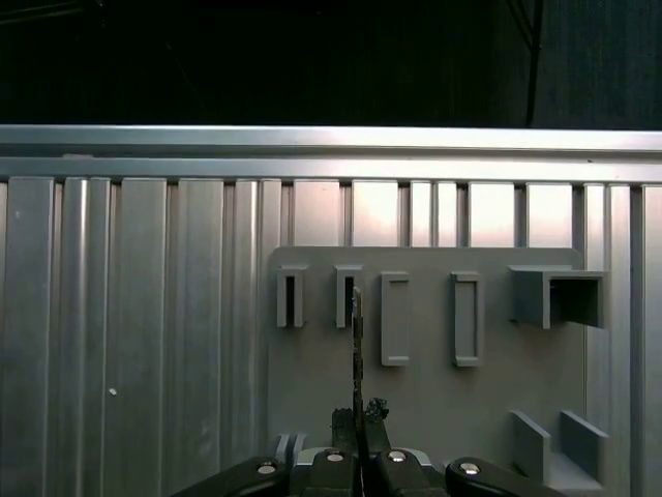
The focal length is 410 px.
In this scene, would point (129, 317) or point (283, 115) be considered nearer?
point (129, 317)

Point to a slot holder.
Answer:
(347, 295)

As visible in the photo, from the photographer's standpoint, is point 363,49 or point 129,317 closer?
point 129,317

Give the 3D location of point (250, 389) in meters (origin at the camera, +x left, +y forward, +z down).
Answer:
(0.053, 0.275, 0.091)

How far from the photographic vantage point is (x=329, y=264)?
10.64 inches

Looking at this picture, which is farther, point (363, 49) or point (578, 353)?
point (363, 49)

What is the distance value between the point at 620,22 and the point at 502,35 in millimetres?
331

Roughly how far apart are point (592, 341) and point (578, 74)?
1124 mm

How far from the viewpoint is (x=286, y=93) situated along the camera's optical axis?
3.620ft

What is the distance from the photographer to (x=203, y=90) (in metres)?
1.104

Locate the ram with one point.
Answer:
[358, 342]

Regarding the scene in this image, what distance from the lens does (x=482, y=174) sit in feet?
0.910

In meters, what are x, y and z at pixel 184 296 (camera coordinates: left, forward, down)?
(0.098, 0.277, 0.029)

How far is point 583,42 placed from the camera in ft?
3.659

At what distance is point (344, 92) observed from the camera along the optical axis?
1103mm

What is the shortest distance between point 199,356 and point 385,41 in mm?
1081

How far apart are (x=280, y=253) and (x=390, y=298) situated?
0.077 metres

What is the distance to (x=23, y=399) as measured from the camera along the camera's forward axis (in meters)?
0.277

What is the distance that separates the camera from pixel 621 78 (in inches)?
43.76
